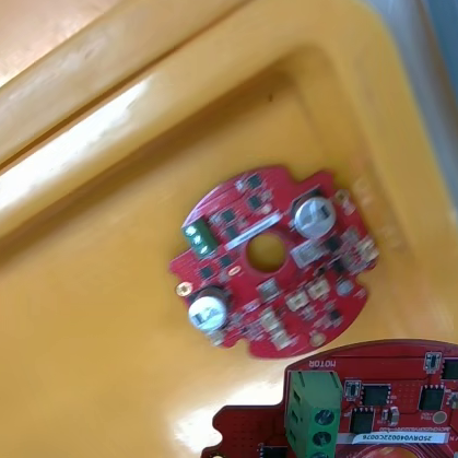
Camera-to-circuit board located at (x=316, y=288) range? Reply in plain English. -> Estimated at 19.9cm.
i need the depth for the smooth yellow bin located at (x=100, y=375)
Reply in plain English. -> Somewhere near 23.1cm.
Determine the physical width of the circuit board located at (x=316, y=288). Reply in plain English. -> Probably around 8.6cm.
